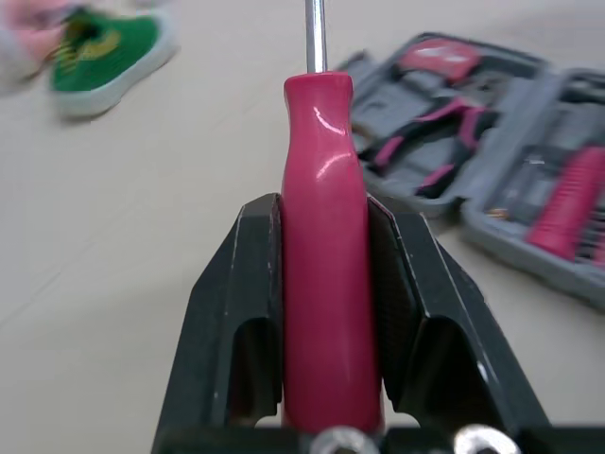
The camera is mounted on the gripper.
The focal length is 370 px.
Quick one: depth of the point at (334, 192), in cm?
7.9
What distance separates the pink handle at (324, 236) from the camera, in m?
0.075
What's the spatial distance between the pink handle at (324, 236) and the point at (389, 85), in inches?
10.9
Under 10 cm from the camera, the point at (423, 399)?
yes
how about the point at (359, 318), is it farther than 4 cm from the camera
yes
